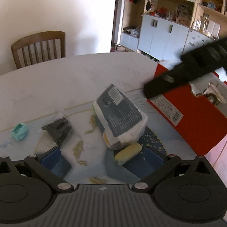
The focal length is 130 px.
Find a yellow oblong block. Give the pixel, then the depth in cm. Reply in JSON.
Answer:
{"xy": [128, 154], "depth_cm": 20.2}

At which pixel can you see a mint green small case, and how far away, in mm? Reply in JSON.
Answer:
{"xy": [19, 132], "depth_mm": 198}

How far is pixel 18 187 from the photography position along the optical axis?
4.5cm

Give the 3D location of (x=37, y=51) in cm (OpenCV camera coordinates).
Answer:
(-60.9, -51.8, 85.3)

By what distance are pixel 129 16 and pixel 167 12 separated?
3.148 ft

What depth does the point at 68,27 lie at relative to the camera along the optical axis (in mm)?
907

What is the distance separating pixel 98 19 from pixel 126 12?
1.983m

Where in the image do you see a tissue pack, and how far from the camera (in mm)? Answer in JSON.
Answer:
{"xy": [120, 118], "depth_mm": 227}

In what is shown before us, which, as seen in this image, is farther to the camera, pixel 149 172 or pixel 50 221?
pixel 149 172

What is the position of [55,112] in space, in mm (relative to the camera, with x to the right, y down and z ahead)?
(-128, -3, 269)

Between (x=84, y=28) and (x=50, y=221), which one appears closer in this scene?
(x=50, y=221)

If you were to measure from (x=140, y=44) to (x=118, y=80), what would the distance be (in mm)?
2420

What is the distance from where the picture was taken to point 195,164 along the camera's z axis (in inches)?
3.02

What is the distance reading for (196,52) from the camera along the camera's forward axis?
77mm

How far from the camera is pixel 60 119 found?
234 millimetres

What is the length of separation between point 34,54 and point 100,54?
71.2 centimetres

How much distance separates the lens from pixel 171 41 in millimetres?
1764

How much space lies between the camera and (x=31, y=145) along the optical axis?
20.3cm

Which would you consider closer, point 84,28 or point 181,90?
point 181,90

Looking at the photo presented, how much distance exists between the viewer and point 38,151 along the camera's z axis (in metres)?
0.199

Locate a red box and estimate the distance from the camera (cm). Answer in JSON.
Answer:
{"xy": [196, 112], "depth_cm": 21.9}
